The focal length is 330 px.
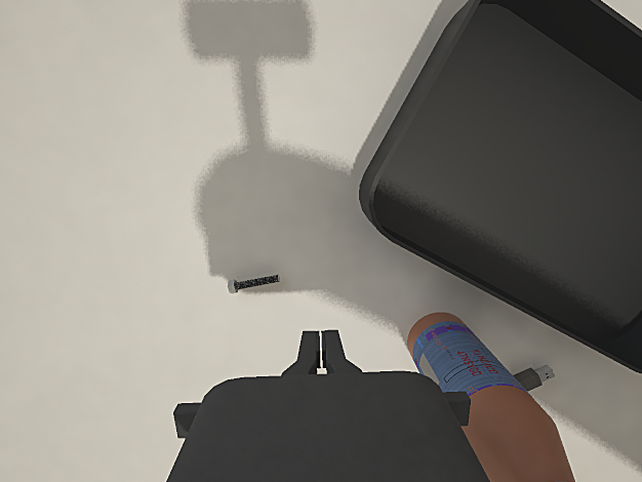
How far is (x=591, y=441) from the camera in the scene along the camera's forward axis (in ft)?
0.957

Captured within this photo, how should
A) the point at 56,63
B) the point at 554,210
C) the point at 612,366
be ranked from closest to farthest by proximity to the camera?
the point at 56,63, the point at 554,210, the point at 612,366

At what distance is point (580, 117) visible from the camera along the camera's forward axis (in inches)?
8.68

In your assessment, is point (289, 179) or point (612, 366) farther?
point (612, 366)

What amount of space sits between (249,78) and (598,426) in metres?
0.404

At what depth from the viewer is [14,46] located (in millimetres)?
206

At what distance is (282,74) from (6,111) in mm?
182

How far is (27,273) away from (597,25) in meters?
0.401

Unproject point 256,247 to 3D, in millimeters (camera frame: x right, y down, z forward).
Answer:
(-47, 5, 241)

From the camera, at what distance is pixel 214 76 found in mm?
212

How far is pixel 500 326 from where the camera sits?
0.857 ft

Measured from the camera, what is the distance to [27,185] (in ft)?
0.742

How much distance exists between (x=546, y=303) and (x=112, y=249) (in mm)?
331

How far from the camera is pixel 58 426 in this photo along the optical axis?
0.902 feet

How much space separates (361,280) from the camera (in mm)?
249

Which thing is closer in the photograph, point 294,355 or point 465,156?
point 465,156

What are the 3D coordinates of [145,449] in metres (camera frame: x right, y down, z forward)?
(-0.152, 0.181, 0.283)
